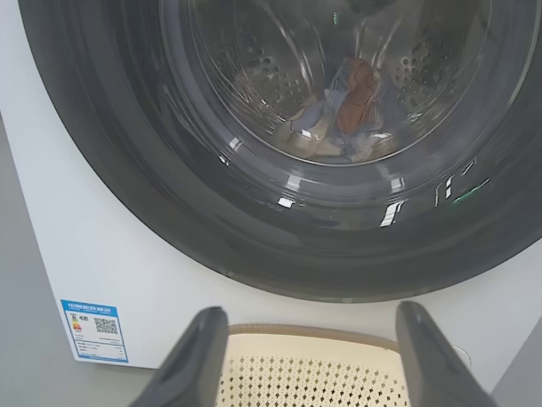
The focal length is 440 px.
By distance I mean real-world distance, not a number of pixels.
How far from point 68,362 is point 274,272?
0.364 m

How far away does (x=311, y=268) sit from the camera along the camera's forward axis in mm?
409

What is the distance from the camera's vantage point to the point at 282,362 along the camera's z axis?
0.519 metres

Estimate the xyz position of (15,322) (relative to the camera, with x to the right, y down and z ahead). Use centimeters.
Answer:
(-36.9, 17.5, 65.7)

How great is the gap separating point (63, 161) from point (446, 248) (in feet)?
1.178

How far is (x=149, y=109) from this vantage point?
1.228ft

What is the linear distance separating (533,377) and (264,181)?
548 millimetres

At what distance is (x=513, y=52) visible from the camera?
0.322 metres

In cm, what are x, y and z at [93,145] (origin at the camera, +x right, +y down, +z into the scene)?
(-14.4, -4.6, 37.9)

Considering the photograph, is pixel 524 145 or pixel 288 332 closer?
pixel 524 145

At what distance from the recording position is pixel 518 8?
308 millimetres

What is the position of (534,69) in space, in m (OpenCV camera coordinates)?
(0.199, -0.102, 0.316)

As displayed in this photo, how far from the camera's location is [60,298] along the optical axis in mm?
526

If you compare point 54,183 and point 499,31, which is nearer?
point 499,31

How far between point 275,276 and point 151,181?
14.1 cm

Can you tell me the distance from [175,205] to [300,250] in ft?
0.390

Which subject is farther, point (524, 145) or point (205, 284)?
point (205, 284)

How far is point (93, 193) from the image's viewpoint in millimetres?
441

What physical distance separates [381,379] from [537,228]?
0.873 feet

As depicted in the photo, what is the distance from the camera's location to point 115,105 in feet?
1.203

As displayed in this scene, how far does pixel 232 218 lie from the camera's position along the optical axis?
1.329ft
